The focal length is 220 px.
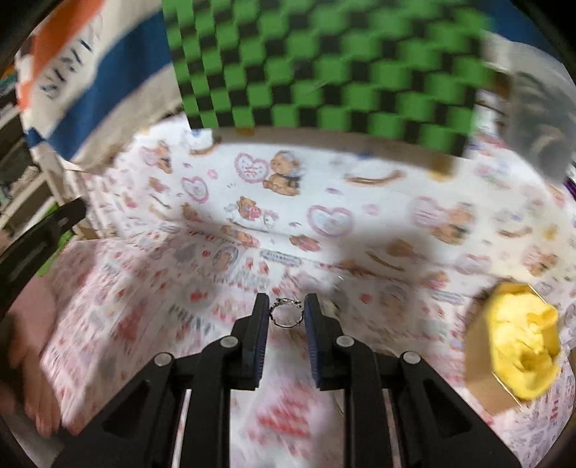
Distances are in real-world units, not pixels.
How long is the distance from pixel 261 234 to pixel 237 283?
5.4cm

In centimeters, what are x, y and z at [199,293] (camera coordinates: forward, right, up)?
(19.6, -8.3, -4.8)

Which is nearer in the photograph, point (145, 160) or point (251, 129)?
point (251, 129)

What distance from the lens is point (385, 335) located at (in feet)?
0.516

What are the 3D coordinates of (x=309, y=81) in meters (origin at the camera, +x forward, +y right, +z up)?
(0.083, 0.011, 0.076)

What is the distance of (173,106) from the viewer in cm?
17.2

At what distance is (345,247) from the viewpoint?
7.27 inches

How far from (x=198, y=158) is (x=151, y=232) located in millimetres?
174

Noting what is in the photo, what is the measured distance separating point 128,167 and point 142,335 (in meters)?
0.199

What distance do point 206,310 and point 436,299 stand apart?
214 mm

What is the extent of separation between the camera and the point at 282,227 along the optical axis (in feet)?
0.625

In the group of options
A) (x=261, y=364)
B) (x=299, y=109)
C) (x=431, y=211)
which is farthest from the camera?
(x=431, y=211)

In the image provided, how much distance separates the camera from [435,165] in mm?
105

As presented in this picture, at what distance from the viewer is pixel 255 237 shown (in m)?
0.231

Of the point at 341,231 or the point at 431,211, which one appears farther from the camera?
the point at 341,231

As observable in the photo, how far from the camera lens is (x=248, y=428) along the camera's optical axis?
0.113m

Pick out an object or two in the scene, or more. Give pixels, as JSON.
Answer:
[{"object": "small silver ring", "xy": [285, 312]}]

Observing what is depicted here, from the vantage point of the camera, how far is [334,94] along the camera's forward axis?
3.32 inches
